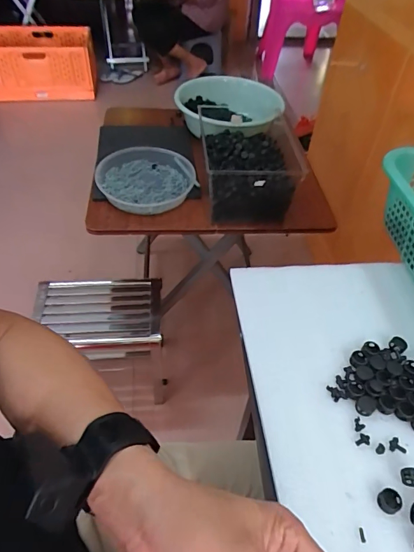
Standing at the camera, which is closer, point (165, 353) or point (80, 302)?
point (80, 302)

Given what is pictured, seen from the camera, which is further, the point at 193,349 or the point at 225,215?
the point at 193,349

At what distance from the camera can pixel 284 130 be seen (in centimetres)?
109.4

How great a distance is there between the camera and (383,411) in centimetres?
38.8

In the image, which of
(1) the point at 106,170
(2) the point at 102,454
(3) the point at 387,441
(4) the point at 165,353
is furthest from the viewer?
(4) the point at 165,353

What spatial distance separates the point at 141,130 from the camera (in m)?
1.231

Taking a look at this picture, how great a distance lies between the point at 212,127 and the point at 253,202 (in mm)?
336

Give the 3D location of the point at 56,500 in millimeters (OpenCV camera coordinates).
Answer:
(-91, 135, 248)

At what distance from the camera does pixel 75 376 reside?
0.346 metres

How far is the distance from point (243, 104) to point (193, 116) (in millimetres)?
202

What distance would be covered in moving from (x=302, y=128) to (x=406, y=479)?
178.8 centimetres

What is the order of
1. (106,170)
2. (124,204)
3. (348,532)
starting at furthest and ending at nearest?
(106,170) → (124,204) → (348,532)

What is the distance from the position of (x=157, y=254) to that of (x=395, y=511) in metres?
1.430

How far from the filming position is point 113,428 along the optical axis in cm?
30.0

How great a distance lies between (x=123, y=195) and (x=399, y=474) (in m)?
0.793

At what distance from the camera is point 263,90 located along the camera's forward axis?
121.4 centimetres

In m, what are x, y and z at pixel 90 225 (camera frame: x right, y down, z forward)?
(-0.260, -0.113, 0.916)

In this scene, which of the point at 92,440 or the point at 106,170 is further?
the point at 106,170

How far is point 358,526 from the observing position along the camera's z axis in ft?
1.058

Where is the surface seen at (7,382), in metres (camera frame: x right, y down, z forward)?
(-0.168, 0.090, 0.347)

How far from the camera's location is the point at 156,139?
48.21 inches

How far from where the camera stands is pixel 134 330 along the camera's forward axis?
3.303 ft

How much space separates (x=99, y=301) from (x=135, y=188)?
1.010ft
